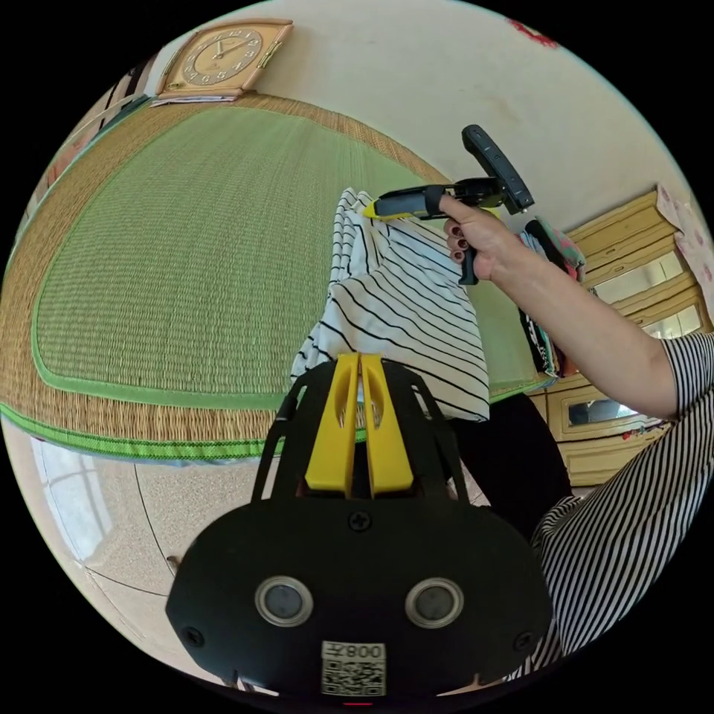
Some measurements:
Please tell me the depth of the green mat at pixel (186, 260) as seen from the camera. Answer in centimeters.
15.3 cm

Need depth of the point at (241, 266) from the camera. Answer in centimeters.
18.5 cm

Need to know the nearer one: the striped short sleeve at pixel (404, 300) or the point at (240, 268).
the point at (240, 268)

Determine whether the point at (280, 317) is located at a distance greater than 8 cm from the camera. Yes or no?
yes

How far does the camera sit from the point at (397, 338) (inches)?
8.9 in

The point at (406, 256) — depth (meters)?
0.294 m

